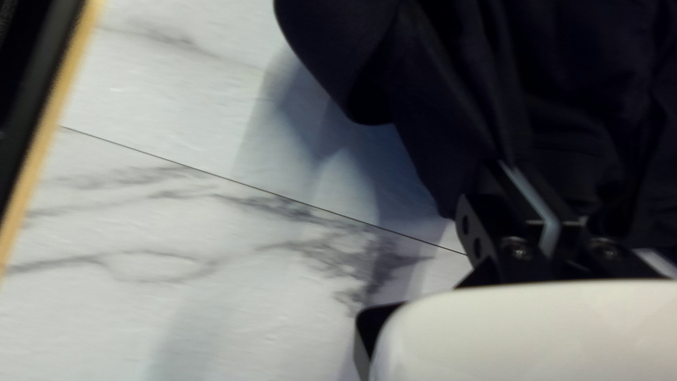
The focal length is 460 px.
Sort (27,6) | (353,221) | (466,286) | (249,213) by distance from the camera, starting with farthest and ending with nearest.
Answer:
1. (353,221)
2. (249,213)
3. (27,6)
4. (466,286)

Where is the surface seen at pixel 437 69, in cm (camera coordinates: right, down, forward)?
(3.2, -3.9, 14.7)

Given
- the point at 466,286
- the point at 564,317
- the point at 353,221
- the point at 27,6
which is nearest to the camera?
the point at 564,317

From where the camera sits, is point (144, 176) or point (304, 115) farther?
point (304, 115)

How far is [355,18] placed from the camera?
141 mm

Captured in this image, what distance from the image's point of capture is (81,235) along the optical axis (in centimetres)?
17.3

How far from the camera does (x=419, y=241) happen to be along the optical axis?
0.25 meters

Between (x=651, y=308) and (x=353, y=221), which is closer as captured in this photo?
(x=651, y=308)

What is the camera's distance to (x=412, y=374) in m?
0.07

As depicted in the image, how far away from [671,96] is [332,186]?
0.25 m

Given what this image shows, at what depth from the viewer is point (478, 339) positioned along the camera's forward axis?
0.07 meters

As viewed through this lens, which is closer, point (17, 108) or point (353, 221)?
point (17, 108)

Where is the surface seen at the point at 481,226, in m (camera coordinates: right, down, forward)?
(0.040, 0.010, 0.130)

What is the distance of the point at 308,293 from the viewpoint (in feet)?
0.74

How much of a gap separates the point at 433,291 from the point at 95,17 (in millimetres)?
212

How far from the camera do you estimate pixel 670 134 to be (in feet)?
1.01

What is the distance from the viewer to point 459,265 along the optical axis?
0.27m

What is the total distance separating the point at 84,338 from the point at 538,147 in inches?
9.91

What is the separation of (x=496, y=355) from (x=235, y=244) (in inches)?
6.01

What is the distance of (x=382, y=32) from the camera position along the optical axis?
14.2 centimetres

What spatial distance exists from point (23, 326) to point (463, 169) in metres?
0.17

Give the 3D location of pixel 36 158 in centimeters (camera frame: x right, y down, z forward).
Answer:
(-11.2, -1.2, 16.5)

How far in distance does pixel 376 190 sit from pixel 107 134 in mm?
128
